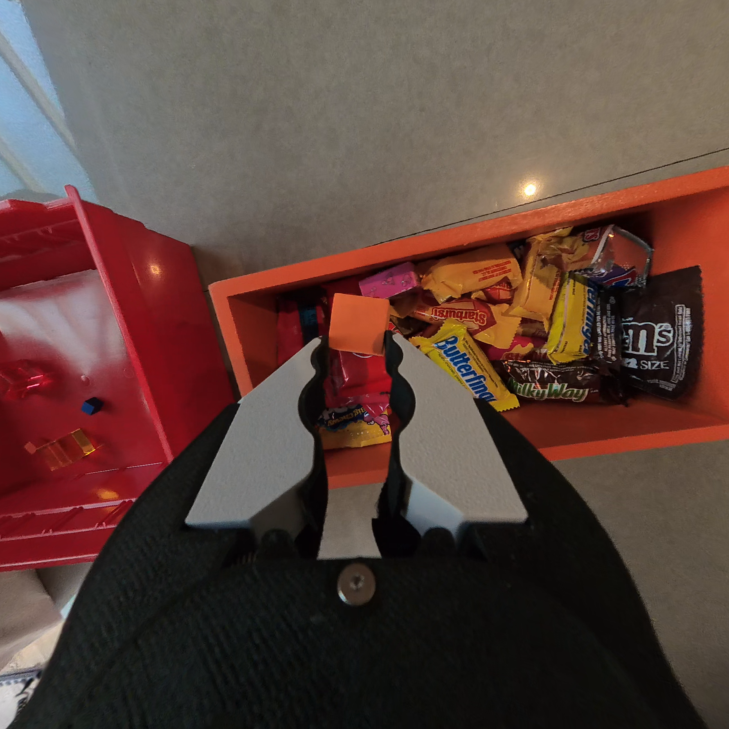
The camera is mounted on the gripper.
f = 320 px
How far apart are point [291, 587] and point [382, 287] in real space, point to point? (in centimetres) 16
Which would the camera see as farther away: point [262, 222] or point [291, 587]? point [262, 222]
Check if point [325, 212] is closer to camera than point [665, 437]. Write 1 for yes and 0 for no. 0
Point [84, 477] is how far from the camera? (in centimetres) 31
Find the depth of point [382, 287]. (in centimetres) 19
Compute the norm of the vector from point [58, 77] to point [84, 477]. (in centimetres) 34
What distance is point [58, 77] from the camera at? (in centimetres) 23
